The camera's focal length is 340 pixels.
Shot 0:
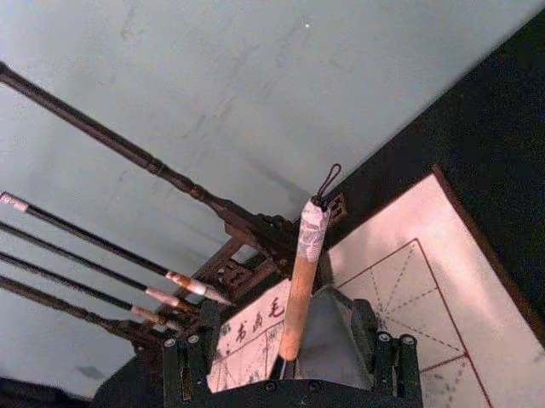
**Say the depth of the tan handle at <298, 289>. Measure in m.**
0.202 meters

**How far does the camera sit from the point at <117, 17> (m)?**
0.311 meters

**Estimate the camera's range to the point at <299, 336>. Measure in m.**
0.219 meters

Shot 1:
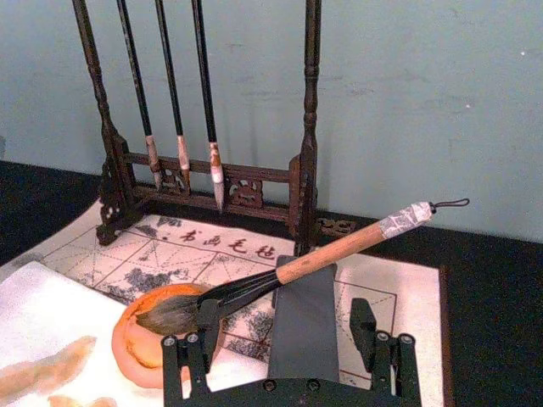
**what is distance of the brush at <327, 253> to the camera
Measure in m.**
0.236 meters

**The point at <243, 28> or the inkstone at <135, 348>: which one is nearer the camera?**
The inkstone at <135, 348>

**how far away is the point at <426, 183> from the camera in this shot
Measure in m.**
0.419 meters

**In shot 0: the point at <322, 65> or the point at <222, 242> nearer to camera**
The point at <322, 65>

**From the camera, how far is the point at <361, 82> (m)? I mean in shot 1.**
0.392 meters

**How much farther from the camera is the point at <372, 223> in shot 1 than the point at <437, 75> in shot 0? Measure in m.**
0.106 meters

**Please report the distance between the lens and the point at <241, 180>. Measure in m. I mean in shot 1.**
0.372 meters

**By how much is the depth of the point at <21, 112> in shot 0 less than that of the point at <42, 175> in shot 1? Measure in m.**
0.285 meters

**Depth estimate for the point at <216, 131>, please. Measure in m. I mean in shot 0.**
0.389 meters

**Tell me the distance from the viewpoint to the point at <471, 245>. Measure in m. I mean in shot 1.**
0.398 meters

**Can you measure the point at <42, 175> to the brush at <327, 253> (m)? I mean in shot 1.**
0.656 meters

